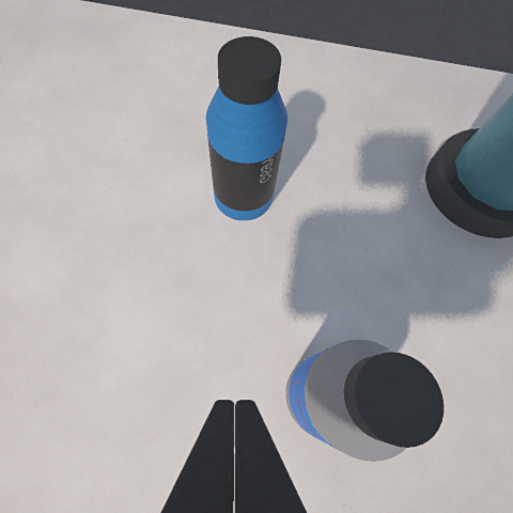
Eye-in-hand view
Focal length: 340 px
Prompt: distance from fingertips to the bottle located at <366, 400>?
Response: 0.045 m

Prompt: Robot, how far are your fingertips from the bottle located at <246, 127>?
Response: 0.135 m

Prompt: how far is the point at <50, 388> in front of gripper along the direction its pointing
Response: 0.103 m

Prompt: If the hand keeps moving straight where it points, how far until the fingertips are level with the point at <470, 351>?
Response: 0.114 m

